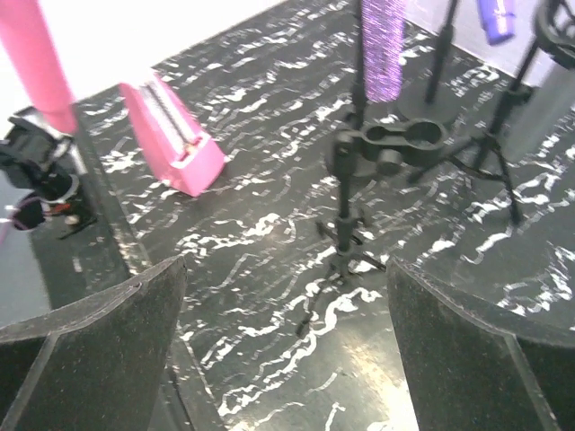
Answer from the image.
From the lens, the pink microphone at (24, 35) is about 231 mm away.
The left/right gap between the gripper fingers and the glittery purple microphone at (382, 15) measures 91 mm to the right.
To grasp the plain purple microphone at (496, 13), the jaws have to slide right.
In this image, the depth of the glittery purple microphone at (382, 15) is roughly 332 mm.
Measured at the fingertips, my distance to the black tripod stand at (348, 241) is 232 mm.
The camera sees the plain purple microphone at (496, 13) at a depth of 367 mm.
Laterally, the pink microphone at (24, 35) lies away from the gripper tips by 173 mm to the left.
